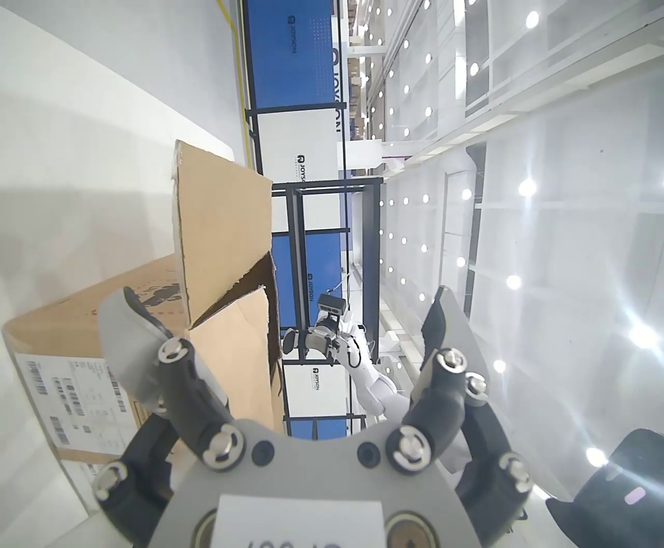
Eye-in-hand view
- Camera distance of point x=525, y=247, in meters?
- around 3.982 m
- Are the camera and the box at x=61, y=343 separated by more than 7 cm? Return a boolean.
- true
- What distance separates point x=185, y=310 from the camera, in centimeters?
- around 16.7 cm
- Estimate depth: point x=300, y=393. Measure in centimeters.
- around 347.2 cm
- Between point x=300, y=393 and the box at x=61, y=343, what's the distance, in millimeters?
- around 3648 mm
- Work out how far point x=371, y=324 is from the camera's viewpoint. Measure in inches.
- around 44.9 in
